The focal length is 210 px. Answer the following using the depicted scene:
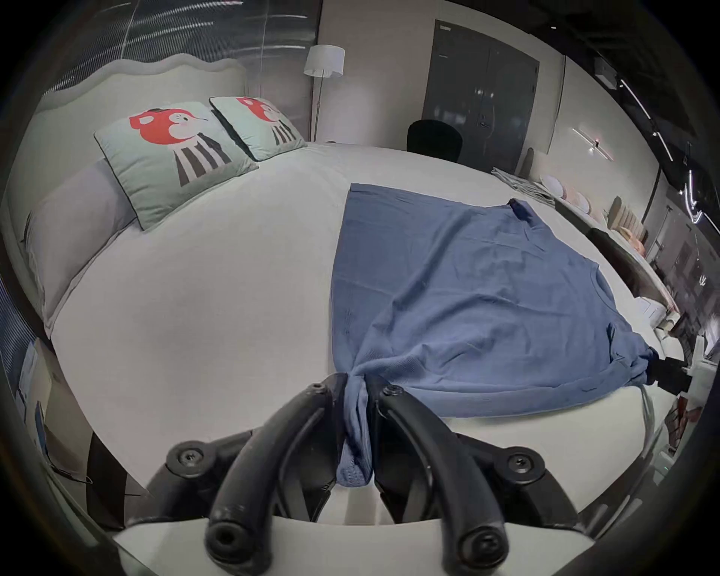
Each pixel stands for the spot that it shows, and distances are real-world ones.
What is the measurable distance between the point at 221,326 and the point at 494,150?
3.24 metres

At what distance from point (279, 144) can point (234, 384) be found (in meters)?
0.94

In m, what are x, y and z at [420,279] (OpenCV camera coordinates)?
(0.066, -0.009, 0.229)

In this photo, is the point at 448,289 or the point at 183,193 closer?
the point at 448,289

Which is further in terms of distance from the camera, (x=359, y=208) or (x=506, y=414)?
(x=359, y=208)

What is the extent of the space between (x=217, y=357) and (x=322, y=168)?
0.58 meters

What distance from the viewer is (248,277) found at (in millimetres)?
221

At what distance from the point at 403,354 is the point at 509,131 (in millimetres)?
3265

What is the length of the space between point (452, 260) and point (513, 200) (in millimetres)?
363

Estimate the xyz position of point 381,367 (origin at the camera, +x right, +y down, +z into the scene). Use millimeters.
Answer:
(15, 59, 150)

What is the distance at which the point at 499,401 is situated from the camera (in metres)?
0.14

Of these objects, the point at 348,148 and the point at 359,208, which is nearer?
the point at 359,208

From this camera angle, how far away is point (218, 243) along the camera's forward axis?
0.26 meters

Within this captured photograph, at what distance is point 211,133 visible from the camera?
0.39 metres

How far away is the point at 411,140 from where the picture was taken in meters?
1.51

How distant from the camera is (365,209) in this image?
13.93 inches

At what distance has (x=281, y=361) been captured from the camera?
16.1cm

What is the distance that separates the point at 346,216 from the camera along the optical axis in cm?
33.4

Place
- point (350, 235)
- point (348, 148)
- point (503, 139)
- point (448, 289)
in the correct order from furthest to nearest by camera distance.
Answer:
point (503, 139) → point (348, 148) → point (350, 235) → point (448, 289)

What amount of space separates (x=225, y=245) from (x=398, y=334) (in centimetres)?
25.9

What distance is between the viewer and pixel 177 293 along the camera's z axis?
19.2cm

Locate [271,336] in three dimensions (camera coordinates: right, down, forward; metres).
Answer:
(-0.079, 0.043, 0.176)

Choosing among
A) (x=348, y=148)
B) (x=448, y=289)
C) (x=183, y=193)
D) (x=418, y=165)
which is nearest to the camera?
(x=448, y=289)
